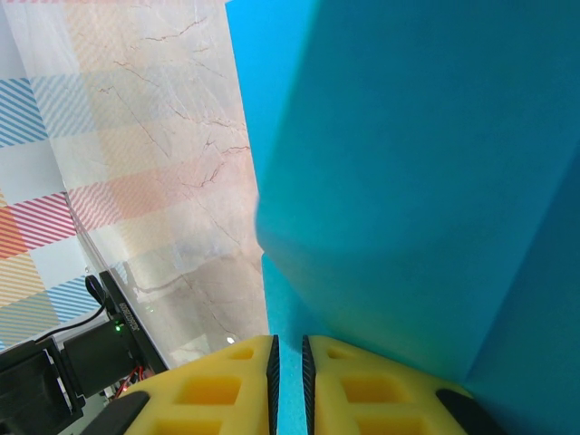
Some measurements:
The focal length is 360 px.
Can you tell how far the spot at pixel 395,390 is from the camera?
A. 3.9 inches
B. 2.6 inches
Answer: B
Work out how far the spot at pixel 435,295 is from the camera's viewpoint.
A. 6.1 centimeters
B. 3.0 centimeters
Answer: A
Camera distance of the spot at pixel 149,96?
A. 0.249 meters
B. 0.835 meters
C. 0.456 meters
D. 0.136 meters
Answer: D
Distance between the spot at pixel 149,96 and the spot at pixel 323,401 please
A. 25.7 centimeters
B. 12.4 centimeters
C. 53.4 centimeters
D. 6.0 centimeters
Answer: B
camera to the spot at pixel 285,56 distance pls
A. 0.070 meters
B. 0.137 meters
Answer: A
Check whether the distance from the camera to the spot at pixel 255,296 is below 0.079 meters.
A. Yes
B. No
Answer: B
